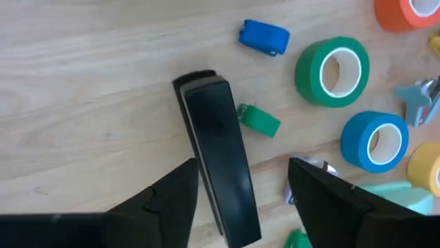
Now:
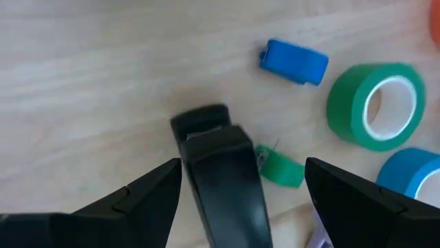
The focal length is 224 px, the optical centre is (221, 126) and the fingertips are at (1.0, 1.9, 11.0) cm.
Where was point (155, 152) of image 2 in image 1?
[161, 107]
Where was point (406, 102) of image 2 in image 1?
[354, 68]
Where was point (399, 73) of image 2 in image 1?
[345, 45]
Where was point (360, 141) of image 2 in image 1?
[319, 99]
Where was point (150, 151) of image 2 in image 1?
[157, 106]
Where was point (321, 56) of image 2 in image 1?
[283, 30]
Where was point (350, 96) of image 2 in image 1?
[308, 62]
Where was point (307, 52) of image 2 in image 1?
[272, 28]
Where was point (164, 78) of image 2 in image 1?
[166, 51]
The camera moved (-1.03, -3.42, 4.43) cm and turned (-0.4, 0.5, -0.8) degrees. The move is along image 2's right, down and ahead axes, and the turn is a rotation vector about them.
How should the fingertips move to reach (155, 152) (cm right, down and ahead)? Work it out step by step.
Same point in image 1: (161, 107)
Lens distortion: small
With the camera's turn undone = (161, 107) rotated by (0.4, -0.5, 0.8) degrees = (159, 105)
Parallax in y = 105 - 152 = -47 px
Pixels from centre = 105 - 126 = -21 px
Depth = (focal length × move down - pixels from centre × move ahead) / parallax = (224 × (-3.42) - (-21) × 4.43) / (-47) = (-766.08 - (-93.03)) / (-47) = -673.05 / (-47) = 14.3 cm
Right of the camera = (x - centre x) × depth / focal length = (155 - 221) × 14.3 / 224 = -4.2 cm
Down from the camera = (y - centre y) × depth / focal length = (152 - 126) × 14.3 / 224 = 1.7 cm
From the fingertips = (right, down, depth) - fingertips = (-4.2, 1.7, 14.3) - (1.0, 1.9, 11.0) = (-5.2, -0.2, 3.3) cm
Is that point where the fingertips would close? no
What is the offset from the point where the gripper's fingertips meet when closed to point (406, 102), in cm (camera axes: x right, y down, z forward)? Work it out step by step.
Same point in image 1: (354, 68)
Lens distortion: small
With the camera's turn undone = (354, 68) rotated by (0.4, -0.5, 0.8) degrees = (352, 68)
Parallax in x = 352 - 406 = -54 px
Pixels from centre = 352 - 221 = 131 px
Depth = (focal length × move right - pixels from centre × move ahead) / parallax = (224 × (-1.03) - 131 × 4.43) / (-54) = (-230.72 - 580.33) / (-54) = -811.05 / (-54) = 15.0 cm
Right of the camera ≈ 12.6 cm
Down from the camera ≈ -1.7 cm
From the fingertips = (right, down, depth) - fingertips = (12.6, -1.7, 15.0) - (1.0, 1.9, 11.0) = (11.6, -3.6, 4.0) cm
Is that point where the fingertips would close? no
